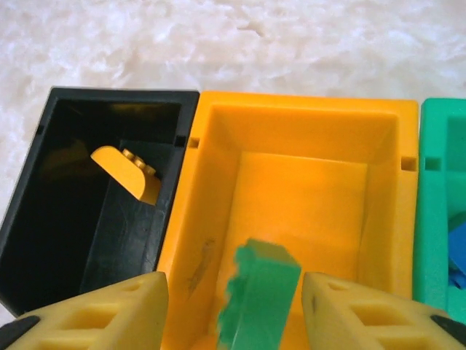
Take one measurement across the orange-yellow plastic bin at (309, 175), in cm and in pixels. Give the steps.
Actual size ~ 11.9 cm
Edge pixels: (170, 220), (412, 230)
Size in the image = sqrt((412 - 170)**2 + (230 - 220)**2) = 242 px
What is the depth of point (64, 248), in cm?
22.7
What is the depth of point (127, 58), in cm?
30.6
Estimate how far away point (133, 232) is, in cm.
24.8
